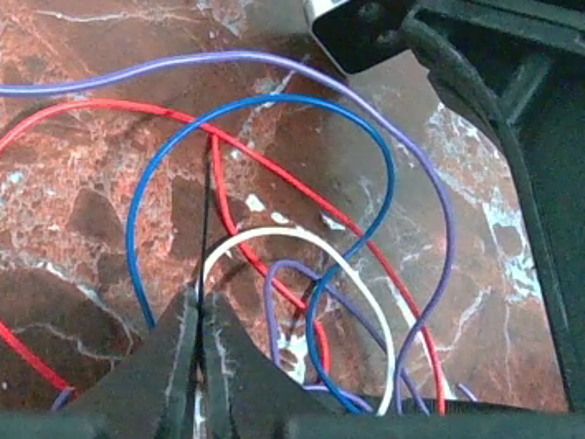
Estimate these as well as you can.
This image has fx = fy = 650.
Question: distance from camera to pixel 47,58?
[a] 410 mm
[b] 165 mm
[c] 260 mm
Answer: b

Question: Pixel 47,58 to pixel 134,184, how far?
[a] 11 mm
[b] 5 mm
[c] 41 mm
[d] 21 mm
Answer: c

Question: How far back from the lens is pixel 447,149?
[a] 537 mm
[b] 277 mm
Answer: b

